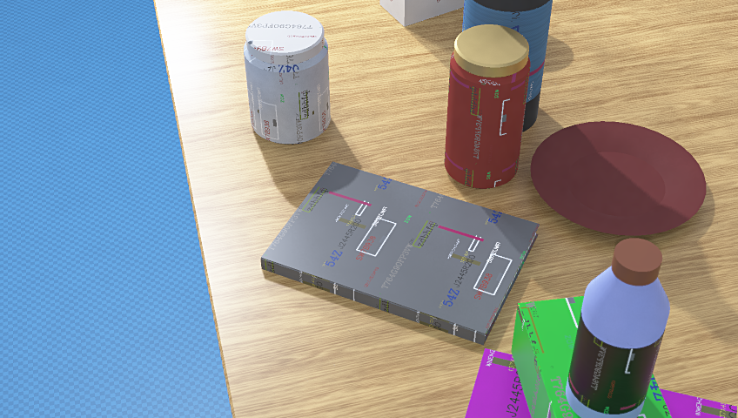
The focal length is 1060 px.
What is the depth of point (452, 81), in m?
1.007
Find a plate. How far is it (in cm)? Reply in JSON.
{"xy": [618, 178], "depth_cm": 108.0}
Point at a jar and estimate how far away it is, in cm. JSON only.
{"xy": [287, 77], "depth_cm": 106.0}
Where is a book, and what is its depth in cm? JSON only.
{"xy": [404, 251], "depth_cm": 99.0}
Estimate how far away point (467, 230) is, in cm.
101.0
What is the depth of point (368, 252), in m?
0.989
